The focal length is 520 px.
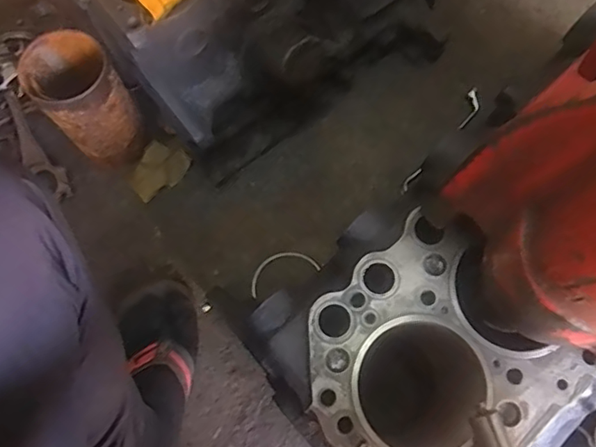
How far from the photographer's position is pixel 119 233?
742mm

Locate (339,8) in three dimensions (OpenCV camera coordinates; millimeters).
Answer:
(56, -292, 693)

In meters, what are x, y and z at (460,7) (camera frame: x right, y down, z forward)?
(0.269, -0.357, 0.835)

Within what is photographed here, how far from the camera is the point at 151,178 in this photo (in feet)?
2.474

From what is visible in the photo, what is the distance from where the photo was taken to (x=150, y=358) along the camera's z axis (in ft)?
2.125

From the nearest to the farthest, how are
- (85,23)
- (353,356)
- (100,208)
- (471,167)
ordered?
(471,167) < (353,356) < (100,208) < (85,23)

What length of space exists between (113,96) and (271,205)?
0.251 meters

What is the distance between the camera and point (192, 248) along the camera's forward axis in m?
0.742

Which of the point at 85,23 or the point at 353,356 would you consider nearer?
the point at 353,356

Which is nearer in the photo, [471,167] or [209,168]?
[471,167]

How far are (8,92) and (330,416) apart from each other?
0.634 meters

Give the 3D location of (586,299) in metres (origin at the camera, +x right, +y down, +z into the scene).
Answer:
(0.138, 0.036, 0.245)

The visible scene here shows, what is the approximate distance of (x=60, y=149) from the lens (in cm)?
78.3

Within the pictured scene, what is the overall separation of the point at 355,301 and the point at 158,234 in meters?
0.412

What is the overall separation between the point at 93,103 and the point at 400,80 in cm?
44.2

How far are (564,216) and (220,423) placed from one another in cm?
55.4

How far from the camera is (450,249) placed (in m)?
0.415

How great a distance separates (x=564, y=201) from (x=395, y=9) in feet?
1.950

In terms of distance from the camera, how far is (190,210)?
2.464ft

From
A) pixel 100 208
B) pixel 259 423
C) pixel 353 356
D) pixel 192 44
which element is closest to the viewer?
pixel 353 356

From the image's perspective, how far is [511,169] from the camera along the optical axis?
0.908 feet

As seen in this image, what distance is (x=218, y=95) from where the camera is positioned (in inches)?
26.03

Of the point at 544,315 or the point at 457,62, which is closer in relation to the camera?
the point at 544,315
